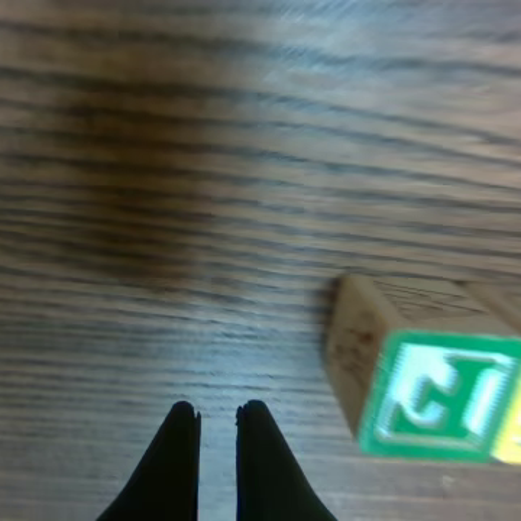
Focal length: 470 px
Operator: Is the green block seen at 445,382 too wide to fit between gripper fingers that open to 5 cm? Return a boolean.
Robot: False
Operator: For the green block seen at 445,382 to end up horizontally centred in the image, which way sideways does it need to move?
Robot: Left.
